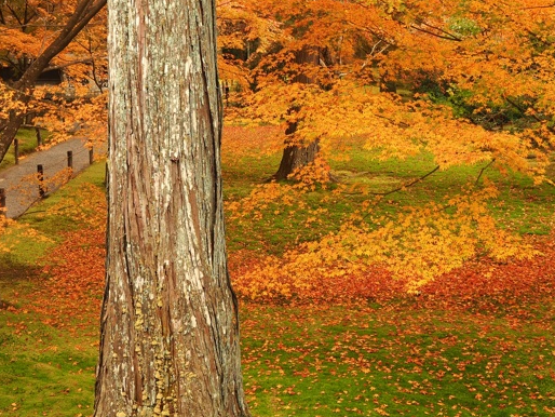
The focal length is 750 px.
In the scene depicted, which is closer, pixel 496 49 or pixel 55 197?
pixel 496 49

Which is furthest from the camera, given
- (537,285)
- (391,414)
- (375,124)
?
(537,285)

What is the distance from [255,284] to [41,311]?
334 centimetres

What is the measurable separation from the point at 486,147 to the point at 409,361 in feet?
9.77

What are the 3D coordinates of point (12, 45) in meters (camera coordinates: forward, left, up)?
(16.01, 5.52, 3.42)

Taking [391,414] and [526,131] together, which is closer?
[391,414]

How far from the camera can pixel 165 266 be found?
187 inches

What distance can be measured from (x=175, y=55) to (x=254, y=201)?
6.40m

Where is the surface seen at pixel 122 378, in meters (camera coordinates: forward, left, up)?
(4.87, 0.95, -1.05)

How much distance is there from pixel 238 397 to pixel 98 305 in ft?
23.3

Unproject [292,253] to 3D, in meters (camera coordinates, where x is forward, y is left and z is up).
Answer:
(10.74, -0.22, -0.62)

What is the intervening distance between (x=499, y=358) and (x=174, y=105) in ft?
20.1

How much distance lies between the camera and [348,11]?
10.9 m

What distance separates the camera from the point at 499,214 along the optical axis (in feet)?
55.4

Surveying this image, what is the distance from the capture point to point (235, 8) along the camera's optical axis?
43.3ft

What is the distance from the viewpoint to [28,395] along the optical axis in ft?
27.0

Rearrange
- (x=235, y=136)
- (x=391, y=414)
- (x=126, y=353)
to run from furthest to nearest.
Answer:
(x=235, y=136)
(x=391, y=414)
(x=126, y=353)

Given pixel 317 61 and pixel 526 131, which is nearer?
pixel 526 131

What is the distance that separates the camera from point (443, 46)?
33.0 ft

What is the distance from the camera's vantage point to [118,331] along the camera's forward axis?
4881 millimetres

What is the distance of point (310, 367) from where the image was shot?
352 inches

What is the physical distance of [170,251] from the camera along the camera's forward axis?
4.76m

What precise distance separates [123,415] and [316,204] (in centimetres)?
1235
